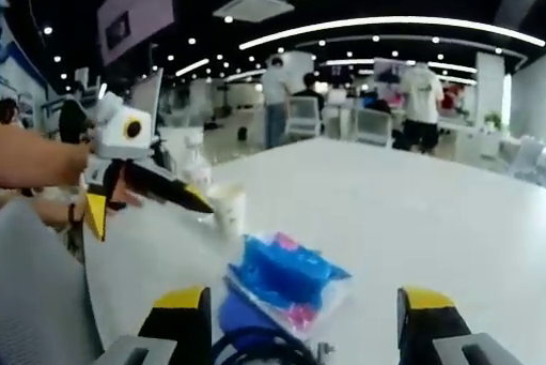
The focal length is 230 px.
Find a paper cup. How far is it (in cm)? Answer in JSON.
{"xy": [227, 198], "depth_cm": 35.7}
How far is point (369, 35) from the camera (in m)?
4.14
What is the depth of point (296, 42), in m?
4.87
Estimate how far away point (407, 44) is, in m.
4.26
